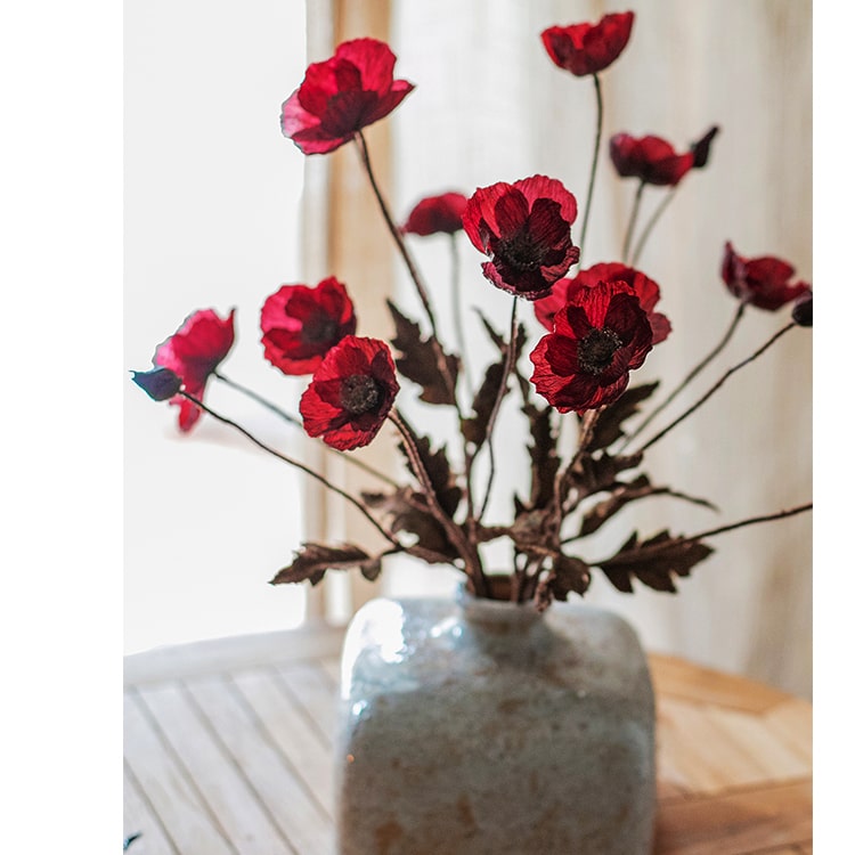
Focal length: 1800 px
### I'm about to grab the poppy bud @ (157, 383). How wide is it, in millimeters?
Around 21 mm across.

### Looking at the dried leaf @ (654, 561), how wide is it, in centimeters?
Roughly 3.6 cm.

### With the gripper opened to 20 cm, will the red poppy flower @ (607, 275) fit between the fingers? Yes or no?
yes

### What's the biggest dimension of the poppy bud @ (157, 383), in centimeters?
Somewhere around 3.2 cm.

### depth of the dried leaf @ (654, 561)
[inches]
Close to 49.1 in.

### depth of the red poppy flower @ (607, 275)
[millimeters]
1186 mm or so.

